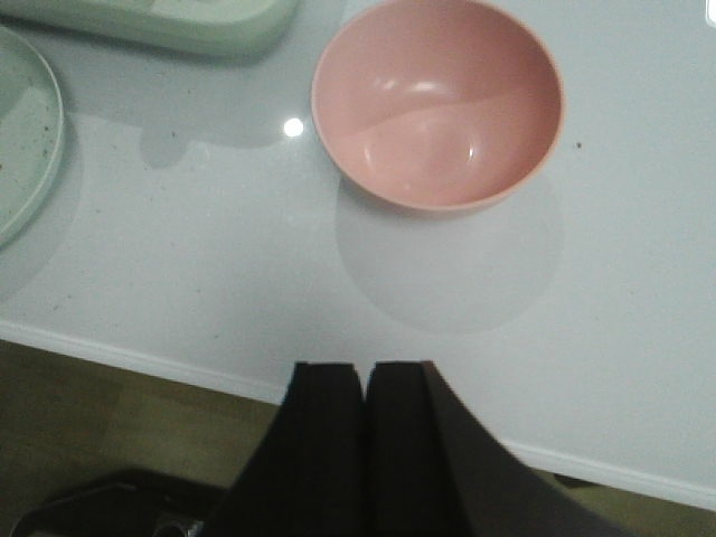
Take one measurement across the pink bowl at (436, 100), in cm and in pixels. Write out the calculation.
Physical span ≈ 13.7 cm
Edge pixels: (312, 105), (562, 105)
Span in the image = 562 - 312 = 250 px
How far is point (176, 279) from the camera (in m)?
0.323
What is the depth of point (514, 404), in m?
0.297
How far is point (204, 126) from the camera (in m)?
0.359
